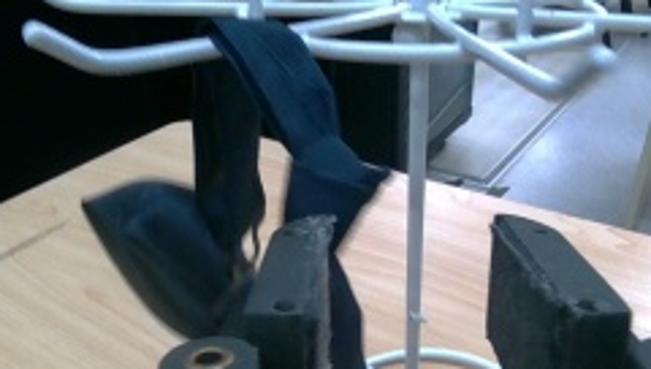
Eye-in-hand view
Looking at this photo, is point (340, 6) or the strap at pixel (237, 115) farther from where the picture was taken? point (340, 6)
